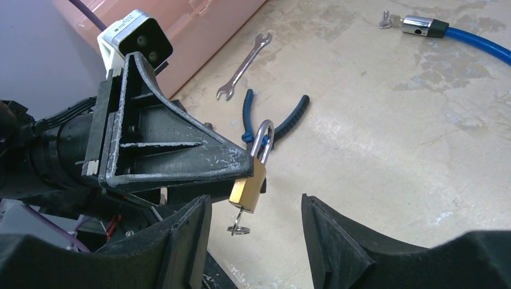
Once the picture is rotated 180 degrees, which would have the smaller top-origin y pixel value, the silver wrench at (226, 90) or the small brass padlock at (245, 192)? The small brass padlock
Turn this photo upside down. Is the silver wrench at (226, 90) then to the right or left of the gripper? Right
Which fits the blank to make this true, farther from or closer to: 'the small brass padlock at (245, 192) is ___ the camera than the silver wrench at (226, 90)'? Closer to
